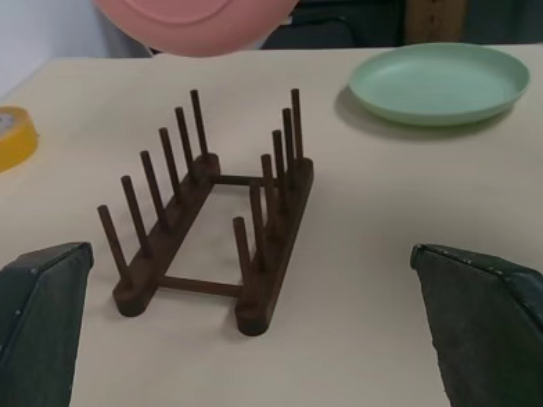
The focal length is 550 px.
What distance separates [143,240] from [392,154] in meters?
0.257

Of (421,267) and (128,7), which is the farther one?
(128,7)

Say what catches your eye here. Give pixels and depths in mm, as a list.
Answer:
- rack (211, 212): 495 mm

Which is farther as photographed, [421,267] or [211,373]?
[211,373]

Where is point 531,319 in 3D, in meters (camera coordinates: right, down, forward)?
(0.033, 0.015, 0.074)

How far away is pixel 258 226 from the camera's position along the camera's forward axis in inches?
15.10

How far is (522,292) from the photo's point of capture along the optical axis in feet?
0.256

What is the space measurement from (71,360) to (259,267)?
1.014 ft

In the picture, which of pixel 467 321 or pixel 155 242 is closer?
pixel 467 321

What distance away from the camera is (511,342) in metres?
0.077

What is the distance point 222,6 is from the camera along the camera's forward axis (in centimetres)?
33.6

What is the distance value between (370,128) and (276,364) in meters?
0.308

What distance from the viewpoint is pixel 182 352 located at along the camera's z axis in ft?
1.202

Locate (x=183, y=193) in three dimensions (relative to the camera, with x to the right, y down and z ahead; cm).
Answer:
(-8.0, -0.9, 49.3)

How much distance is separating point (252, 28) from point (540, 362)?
1.017 feet

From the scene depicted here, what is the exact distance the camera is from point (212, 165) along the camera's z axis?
20.69 inches

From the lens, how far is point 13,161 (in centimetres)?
59.0

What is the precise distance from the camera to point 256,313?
14.35 inches
